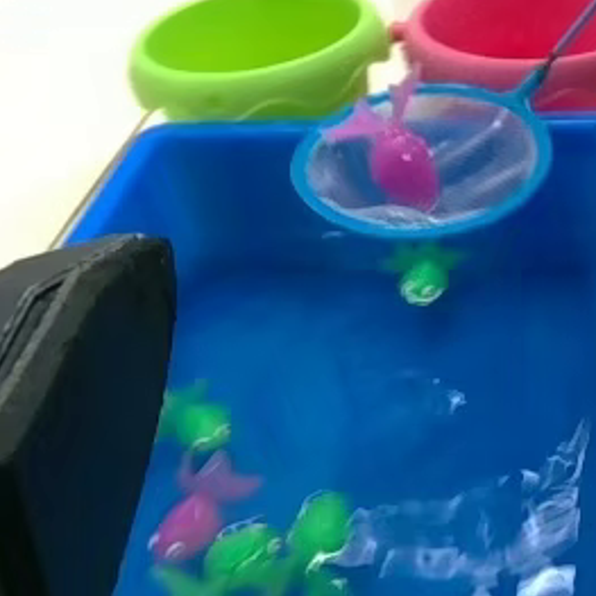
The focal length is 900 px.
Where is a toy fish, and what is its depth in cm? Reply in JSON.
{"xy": [198, 420], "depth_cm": 31.1}
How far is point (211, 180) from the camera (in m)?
0.370
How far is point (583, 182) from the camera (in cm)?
33.2
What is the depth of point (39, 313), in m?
0.071
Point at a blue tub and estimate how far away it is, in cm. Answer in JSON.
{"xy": [486, 429], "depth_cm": 30.7}
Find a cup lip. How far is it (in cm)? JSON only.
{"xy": [143, 57], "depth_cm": 39.3}
